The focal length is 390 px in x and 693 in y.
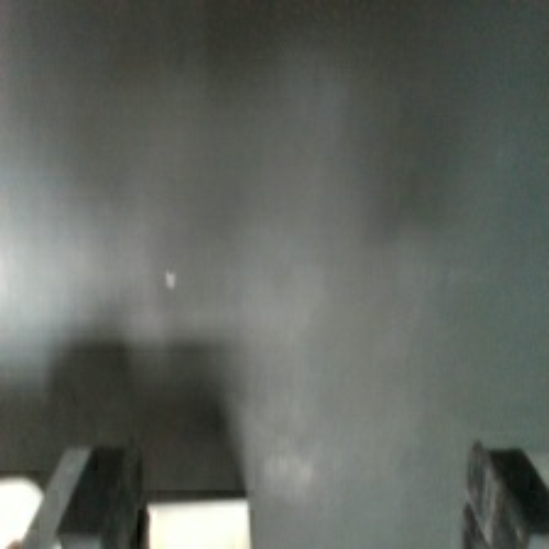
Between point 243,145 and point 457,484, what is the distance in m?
0.10

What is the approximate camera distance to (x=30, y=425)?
4.02 inches

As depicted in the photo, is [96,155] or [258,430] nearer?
[96,155]

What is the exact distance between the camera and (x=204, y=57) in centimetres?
8.7

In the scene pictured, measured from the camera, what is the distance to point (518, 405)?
124 millimetres

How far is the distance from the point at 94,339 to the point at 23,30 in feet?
0.14

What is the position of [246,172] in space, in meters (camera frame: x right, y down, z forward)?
(-0.008, -0.013, 0.094)

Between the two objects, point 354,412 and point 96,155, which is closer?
point 96,155

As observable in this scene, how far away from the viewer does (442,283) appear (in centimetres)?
11.0

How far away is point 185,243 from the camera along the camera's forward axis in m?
0.10

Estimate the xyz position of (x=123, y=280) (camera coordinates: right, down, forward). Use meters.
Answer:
(-0.038, 0.001, 0.096)

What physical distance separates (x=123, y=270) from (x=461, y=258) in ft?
0.30

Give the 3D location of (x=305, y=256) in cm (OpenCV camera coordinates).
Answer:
(0.7, -0.2, 10.2)

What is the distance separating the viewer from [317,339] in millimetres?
108

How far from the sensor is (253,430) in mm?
112

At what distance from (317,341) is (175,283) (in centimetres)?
4.0

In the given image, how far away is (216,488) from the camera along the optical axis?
0.378 ft

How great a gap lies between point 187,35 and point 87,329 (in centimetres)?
4.9

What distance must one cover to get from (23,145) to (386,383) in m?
0.10

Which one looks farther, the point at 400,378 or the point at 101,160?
the point at 400,378

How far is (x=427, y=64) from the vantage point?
0.10 metres
